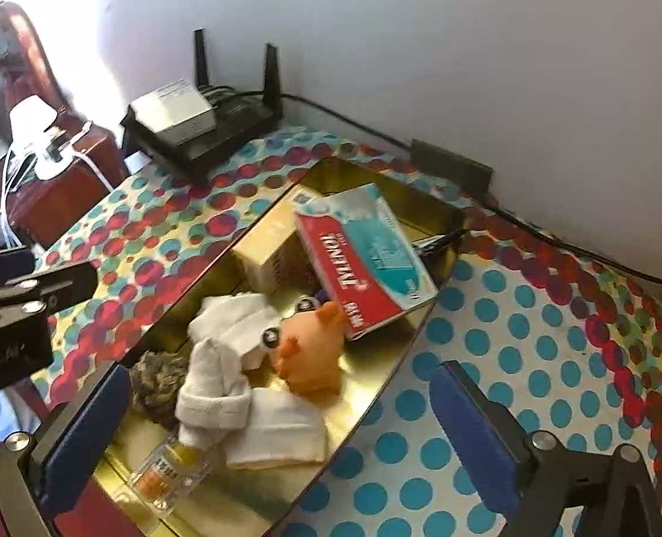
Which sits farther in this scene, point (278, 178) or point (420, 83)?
point (278, 178)

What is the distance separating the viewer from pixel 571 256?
32.7cm

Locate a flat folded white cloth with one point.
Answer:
[281,434]

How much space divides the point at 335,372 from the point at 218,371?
79 mm

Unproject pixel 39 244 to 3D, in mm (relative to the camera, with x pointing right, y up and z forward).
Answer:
(-814, 65, 777)

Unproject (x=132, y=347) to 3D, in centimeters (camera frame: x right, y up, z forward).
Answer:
(-13.7, -5.7, 22.3)

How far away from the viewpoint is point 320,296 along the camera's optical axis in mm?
258

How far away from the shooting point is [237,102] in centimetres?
42.5

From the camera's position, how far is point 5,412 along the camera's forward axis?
66.2cm

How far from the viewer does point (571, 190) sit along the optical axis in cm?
31.1

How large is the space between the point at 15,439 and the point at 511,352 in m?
0.317

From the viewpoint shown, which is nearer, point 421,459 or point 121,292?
point 421,459

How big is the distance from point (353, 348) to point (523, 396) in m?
0.149

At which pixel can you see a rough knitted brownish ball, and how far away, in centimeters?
(158, 382), 21.0 centimeters

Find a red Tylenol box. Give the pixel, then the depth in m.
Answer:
(364,252), 0.255 m

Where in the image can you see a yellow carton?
[267, 252]

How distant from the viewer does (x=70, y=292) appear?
118mm

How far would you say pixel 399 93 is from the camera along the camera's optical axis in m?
0.358

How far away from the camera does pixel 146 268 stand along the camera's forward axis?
32.9 cm

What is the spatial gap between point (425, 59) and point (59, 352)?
463 mm

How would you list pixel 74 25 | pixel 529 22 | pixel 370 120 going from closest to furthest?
1. pixel 529 22
2. pixel 370 120
3. pixel 74 25

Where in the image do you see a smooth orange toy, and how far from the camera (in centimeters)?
[311,352], 20.6 centimeters

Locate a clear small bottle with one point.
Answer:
(169,473)
